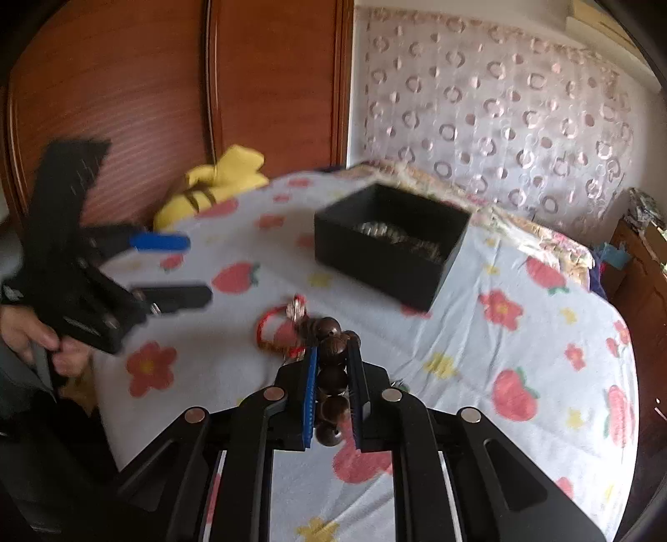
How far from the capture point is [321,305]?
0.223 metres

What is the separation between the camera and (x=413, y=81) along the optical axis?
4.888 feet

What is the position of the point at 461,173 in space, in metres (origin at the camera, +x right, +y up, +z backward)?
(1.024, 0.854, -1.726)

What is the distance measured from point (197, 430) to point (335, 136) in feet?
4.739

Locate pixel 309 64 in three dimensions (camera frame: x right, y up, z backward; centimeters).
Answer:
(-10.4, 96.3, -83.8)

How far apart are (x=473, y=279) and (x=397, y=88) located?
6.886ft

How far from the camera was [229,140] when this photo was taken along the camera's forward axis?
77.0 cm

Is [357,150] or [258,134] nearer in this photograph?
[258,134]

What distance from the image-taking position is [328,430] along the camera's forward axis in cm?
10.4

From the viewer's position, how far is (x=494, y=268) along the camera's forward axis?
0.271 metres

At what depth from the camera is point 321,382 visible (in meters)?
0.109

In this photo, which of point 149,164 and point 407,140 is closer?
point 149,164

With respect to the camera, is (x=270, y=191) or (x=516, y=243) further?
(x=516, y=243)

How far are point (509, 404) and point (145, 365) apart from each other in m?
0.292

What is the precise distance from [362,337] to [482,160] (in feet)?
6.587

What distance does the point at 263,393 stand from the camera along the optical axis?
3.05 inches

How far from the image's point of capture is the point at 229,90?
0.655 metres

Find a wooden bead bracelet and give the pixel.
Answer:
(331, 375)
